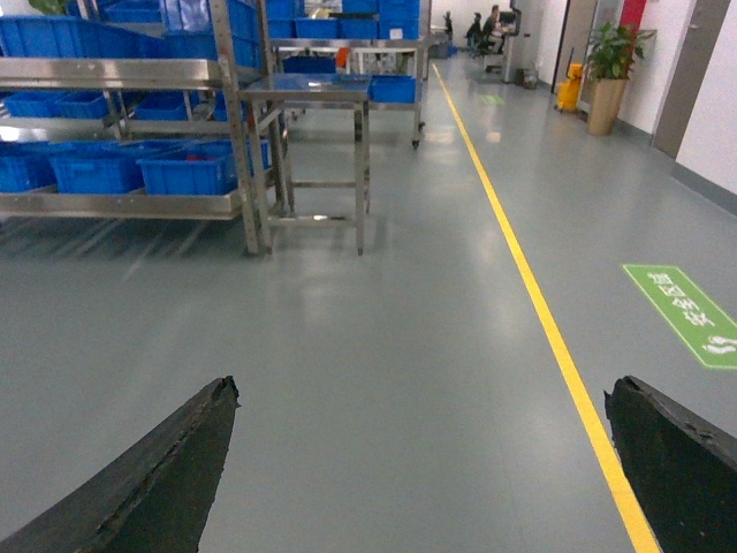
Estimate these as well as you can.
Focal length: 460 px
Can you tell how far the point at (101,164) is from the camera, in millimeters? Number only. 2055
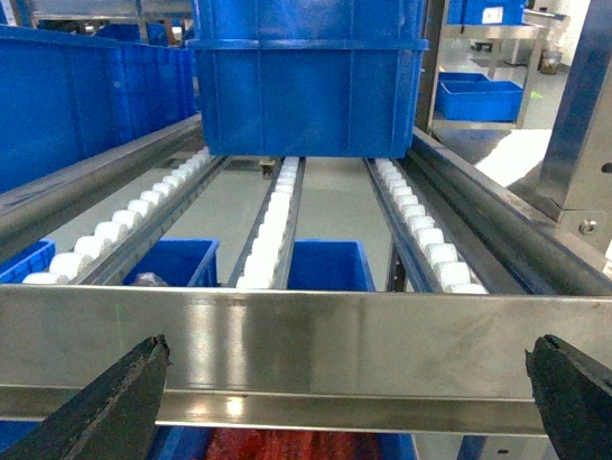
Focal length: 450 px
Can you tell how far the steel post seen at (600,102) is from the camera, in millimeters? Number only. 307
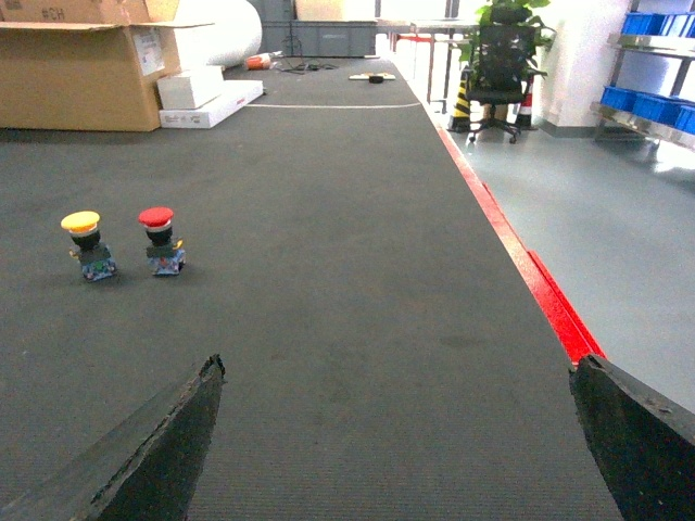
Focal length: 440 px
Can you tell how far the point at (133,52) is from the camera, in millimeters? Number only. 1037
